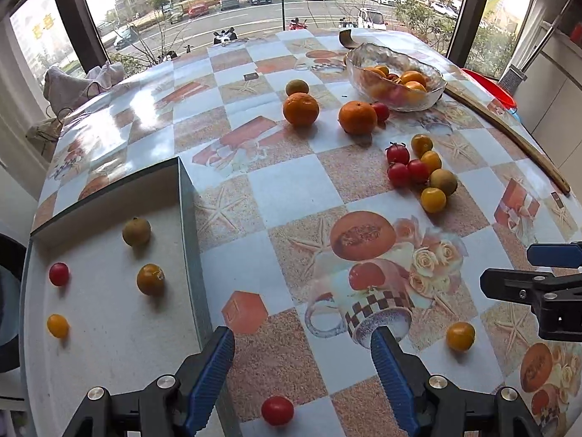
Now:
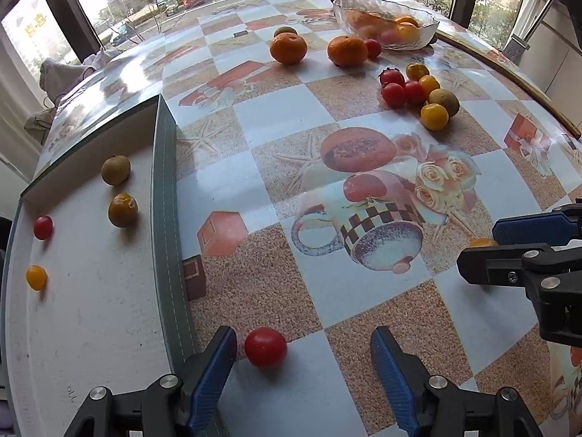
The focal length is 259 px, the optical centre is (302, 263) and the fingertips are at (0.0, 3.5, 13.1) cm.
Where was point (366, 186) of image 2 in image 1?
[368, 275]
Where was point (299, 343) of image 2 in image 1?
[309, 405]
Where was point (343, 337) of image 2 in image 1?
[344, 400]
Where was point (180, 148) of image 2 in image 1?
[199, 216]
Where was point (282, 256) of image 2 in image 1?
[297, 337]
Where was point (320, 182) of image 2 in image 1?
[330, 270]
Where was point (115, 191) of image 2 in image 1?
[136, 252]
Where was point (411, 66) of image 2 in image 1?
[416, 139]
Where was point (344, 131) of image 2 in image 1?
[351, 215]
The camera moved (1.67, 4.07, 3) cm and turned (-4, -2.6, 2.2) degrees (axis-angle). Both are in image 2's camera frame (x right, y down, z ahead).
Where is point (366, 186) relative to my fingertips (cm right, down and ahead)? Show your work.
Match in image 1: (368, 275)
Lens distortion: too large to triangulate
Estimated depth ≈ 14.9 cm
Right of the camera ≈ 3.9 cm
Down from the camera ≈ -4.7 cm
From the fingertips = (right, down, depth) − fingertips = (3.9, -4.7, 14.9) − (0.0, 3.5, 13.1) = (3.9, -8.2, 1.8) cm
Would closing now pinch that exact spot? no
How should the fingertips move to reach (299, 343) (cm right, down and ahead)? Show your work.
Match in image 1: (309, 405)
Lens distortion: too large to triangulate
Estimated depth ≈ 12.4 cm
Right of the camera = (x − centre x) × depth / focal length = (299 − 302) × 12.4 / 259 = -0.1 cm
Down from the camera = (y − centre y) × depth / focal length = (343 − 263) × 12.4 / 259 = 3.8 cm
From the fingertips = (right, down, depth) − fingertips = (-0.1, 3.8, 12.4) − (0.0, 3.5, 13.1) = (-0.1, 0.3, -0.7) cm
Would closing now pinch that exact spot? yes
